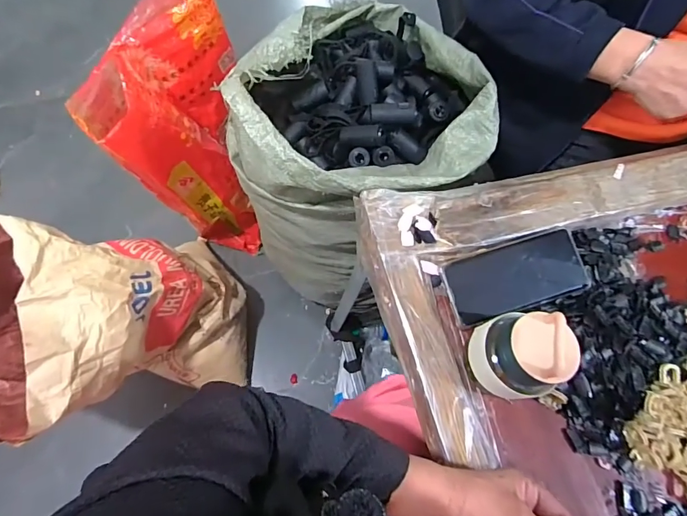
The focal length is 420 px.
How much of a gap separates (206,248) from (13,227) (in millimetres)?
565

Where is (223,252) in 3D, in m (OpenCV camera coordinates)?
(-0.349, -0.019, 1.200)

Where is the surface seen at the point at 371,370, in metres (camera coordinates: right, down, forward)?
(0.065, 0.261, 1.011)

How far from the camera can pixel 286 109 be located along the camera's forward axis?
25.82 inches

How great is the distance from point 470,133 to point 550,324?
30.8 centimetres

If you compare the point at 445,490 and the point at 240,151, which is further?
the point at 240,151

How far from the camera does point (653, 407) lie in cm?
44.2

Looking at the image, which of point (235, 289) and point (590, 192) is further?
point (235, 289)

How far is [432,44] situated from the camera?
637 mm

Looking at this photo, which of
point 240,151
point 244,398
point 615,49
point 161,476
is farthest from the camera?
point 240,151

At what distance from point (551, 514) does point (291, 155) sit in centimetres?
43.1

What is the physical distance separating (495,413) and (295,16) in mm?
627

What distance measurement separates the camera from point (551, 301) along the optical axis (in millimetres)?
485

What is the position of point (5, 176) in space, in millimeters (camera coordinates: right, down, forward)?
(-1053, -255, 1253)

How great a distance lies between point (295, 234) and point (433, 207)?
29.3cm

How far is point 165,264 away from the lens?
30.76 inches

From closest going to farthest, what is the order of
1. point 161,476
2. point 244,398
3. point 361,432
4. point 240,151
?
point 161,476 < point 244,398 < point 361,432 < point 240,151

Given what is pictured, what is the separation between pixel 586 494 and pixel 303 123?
0.581m

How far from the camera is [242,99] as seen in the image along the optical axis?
499 millimetres

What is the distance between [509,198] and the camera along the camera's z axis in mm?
511

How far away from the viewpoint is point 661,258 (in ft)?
1.755

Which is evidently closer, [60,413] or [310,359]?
[60,413]

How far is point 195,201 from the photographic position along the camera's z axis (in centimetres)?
89.1
